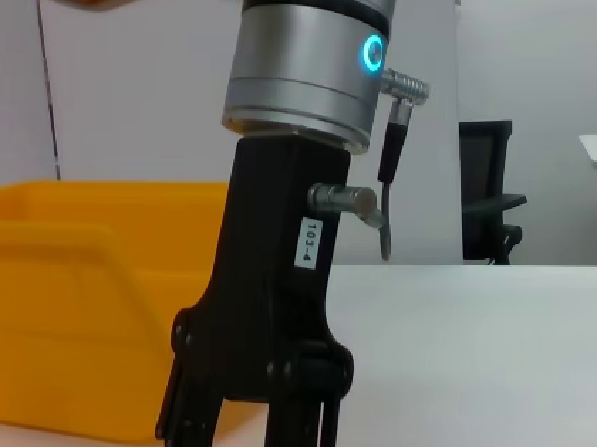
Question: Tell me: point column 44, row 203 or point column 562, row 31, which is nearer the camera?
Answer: point column 44, row 203

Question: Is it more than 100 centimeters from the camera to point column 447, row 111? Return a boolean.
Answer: False

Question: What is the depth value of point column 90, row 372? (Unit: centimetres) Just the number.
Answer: 45.2

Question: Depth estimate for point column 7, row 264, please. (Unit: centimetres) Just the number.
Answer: 45.6

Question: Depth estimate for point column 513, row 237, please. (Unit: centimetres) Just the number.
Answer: 189.9

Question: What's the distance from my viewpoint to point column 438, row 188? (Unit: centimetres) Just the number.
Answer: 80.4

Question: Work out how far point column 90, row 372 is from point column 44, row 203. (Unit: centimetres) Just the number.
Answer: 18.9

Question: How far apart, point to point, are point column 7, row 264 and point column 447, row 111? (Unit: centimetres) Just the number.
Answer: 45.5

